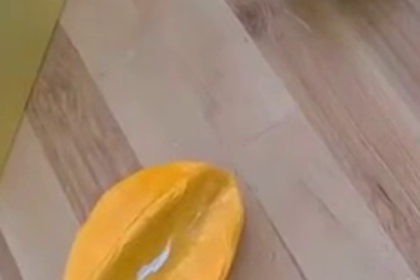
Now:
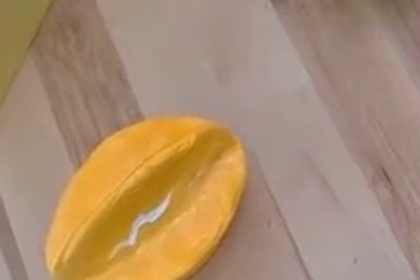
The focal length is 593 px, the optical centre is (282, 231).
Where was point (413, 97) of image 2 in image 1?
[401, 110]
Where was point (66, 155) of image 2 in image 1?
[71, 213]
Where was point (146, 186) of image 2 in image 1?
[146, 236]
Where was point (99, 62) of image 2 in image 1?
[92, 117]
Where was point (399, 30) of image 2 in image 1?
[378, 46]
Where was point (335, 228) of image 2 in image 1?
[339, 251]
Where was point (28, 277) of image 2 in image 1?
out of view
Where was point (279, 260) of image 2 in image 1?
out of view
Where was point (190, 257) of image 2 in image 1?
out of view
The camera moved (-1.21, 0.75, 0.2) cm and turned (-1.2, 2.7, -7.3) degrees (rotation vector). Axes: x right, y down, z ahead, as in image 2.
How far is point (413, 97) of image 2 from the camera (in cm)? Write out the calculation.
Same point in image 1: (401, 110)
Lens distortion: small
Without the rotation = (401, 110) rotated by (1.2, -2.7, 7.3) degrees = (388, 112)
Disparity in x = 388 − 413 = -25 px
Pixels from centre = 388 − 282 = 106 px
Depth = (focal length × move right − pixels from centre × move ahead) ÷ disparity = (593 × (-1.21) − 106 × 0.2) ÷ (-25) = (-717.53 − 21.2) ÷ (-25) = -738.73 ÷ (-25) = 29.5 cm
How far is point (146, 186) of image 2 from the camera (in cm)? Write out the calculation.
Same point in image 1: (146, 236)
Lens distortion: small
Without the rotation = (146, 236) rotated by (1.2, -2.7, 7.3) degrees = (118, 204)
Disparity in x = 118 − 146 = -28 px
Pixels from centre = 118 − 282 = -164 px
Depth = (focal length × move right − pixels from centre × move ahead) ÷ disparity = (593 × (-1.21) − (-164) × 0.2) ÷ (-28) = (-717.53 − (-32.8)) ÷ (-28) = -684.73 ÷ (-28) = 24.5 cm
